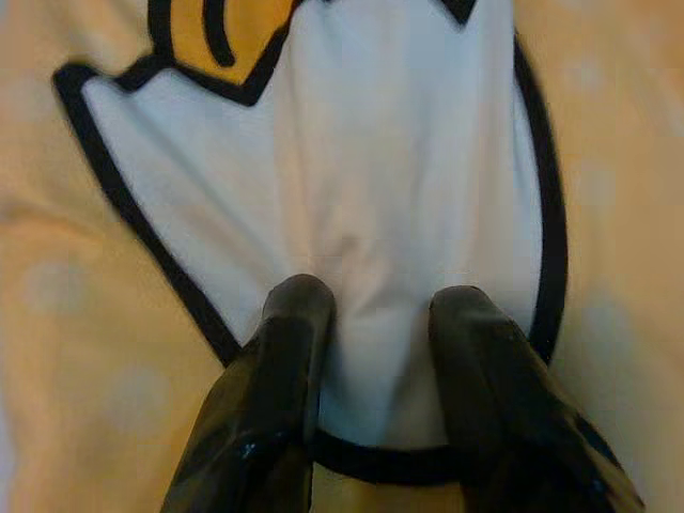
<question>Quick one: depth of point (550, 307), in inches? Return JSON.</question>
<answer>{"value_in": 4}</answer>
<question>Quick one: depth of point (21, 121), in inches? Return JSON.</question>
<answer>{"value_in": 4}</answer>
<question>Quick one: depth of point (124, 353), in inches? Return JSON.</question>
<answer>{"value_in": 4}</answer>
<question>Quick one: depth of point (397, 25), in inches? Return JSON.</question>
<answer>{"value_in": 4}</answer>
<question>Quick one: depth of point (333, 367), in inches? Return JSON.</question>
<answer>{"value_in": 4}</answer>
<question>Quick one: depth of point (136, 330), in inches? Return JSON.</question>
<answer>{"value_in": 4}</answer>
